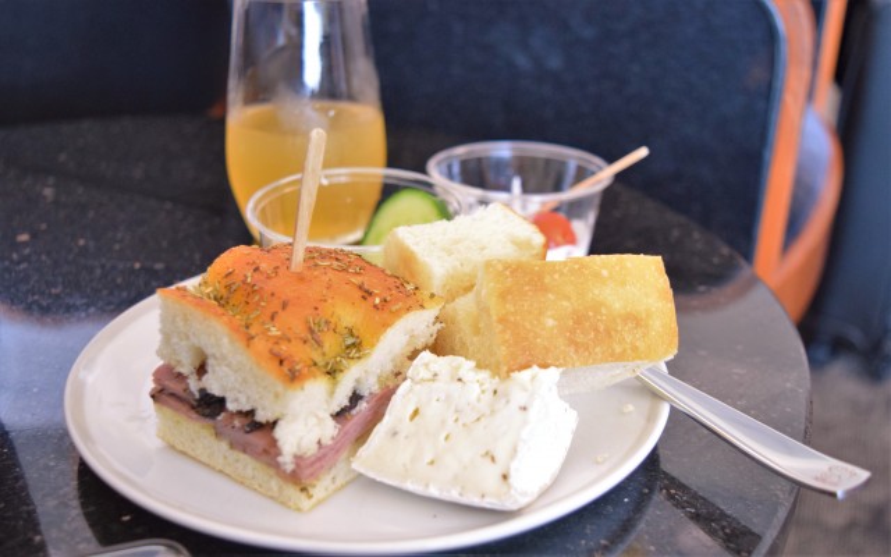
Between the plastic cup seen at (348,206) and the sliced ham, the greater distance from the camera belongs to the plastic cup.
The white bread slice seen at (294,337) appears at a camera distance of 0.386 meters.
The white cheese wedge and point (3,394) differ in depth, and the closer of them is the white cheese wedge.
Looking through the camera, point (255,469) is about 0.385 meters away.
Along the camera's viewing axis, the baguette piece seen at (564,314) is 0.419 meters out.
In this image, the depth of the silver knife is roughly 0.405 meters.
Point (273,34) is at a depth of 0.547 meters.
